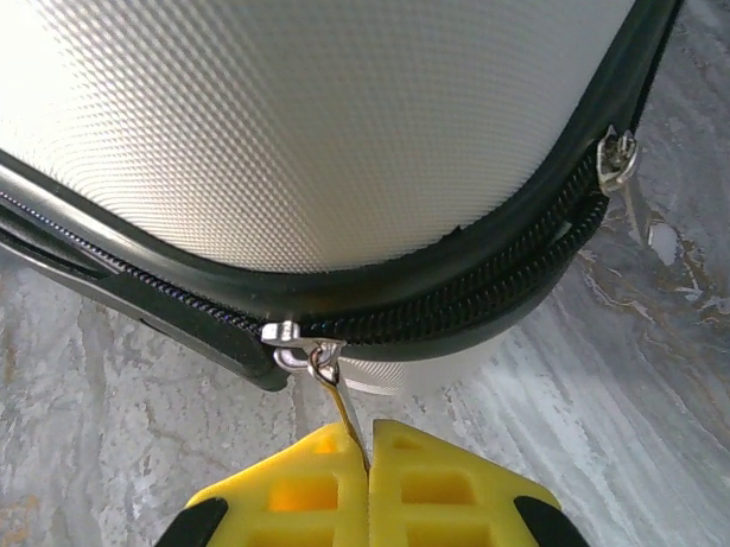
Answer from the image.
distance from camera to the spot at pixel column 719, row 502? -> 153 mm
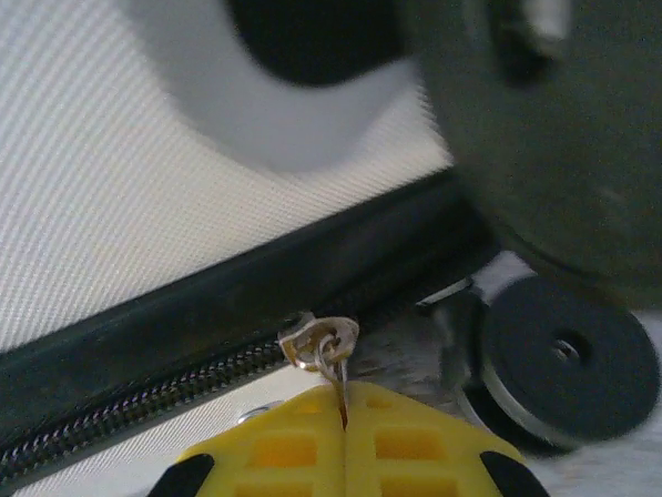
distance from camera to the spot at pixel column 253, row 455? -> 67 mm
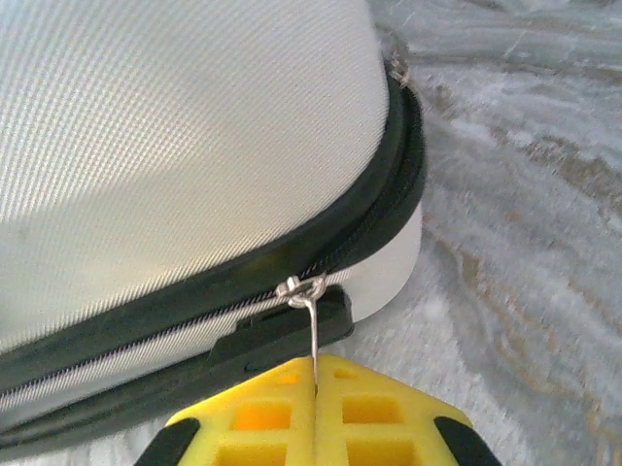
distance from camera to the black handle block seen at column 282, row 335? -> 124 mm
